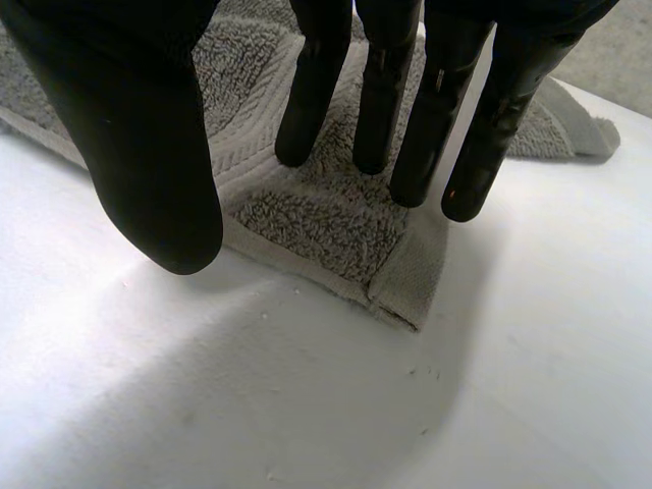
Question: How far off is the spot at (x=621, y=89) from whoever took this picture? Answer in cm.
Answer: 48.6

Question: Can you tell how far the spot at (x=600, y=55) is from the camera? Answer in cm.
Answer: 48.5

Question: What's the distance to the spot at (x=613, y=80) from the camera position? Answer in cm.
Answer: 48.7

Question: Can you tell how far the spot at (x=617, y=64) is from the camera? Answer in cm.
Answer: 47.9

Question: Find the distance between the spot at (x=620, y=45) and the camera. Answer in cm.
Answer: 47.1

